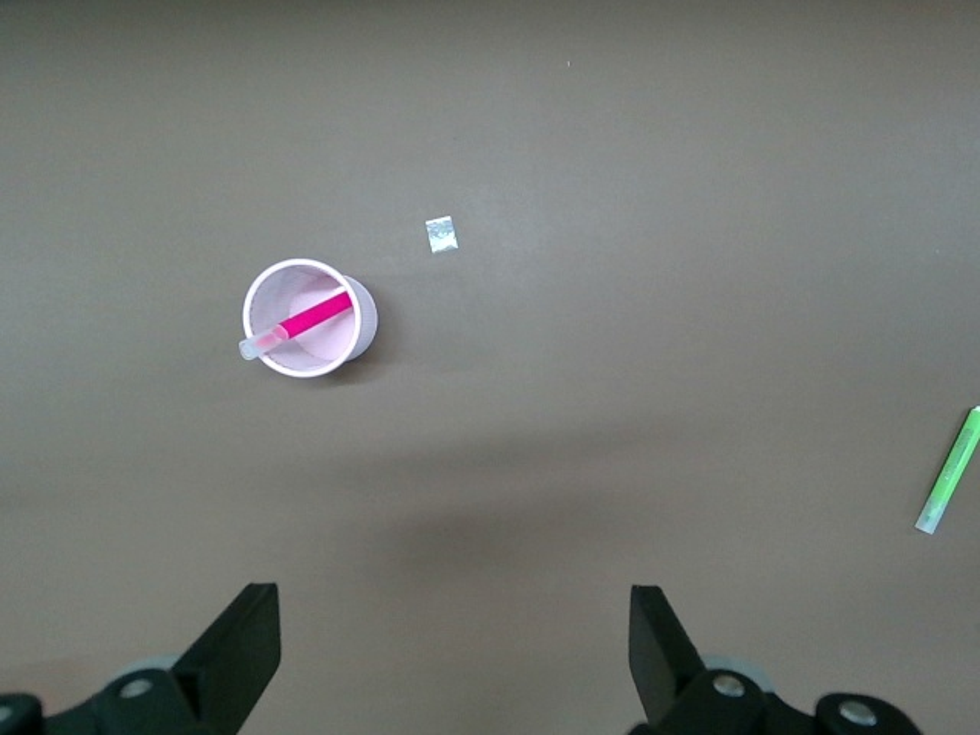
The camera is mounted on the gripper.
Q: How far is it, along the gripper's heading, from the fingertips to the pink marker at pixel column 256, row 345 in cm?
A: 28 centimetres
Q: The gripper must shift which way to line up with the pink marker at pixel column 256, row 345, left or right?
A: left
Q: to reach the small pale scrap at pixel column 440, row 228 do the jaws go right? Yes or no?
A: no
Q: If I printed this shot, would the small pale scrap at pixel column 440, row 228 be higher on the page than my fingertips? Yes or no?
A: yes
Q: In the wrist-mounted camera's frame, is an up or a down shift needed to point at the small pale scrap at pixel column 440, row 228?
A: up
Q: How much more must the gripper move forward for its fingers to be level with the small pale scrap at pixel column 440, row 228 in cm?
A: 39 centimetres
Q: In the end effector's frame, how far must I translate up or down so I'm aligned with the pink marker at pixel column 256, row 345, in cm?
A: up: 6 centimetres
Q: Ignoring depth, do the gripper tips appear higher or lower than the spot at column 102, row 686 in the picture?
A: higher
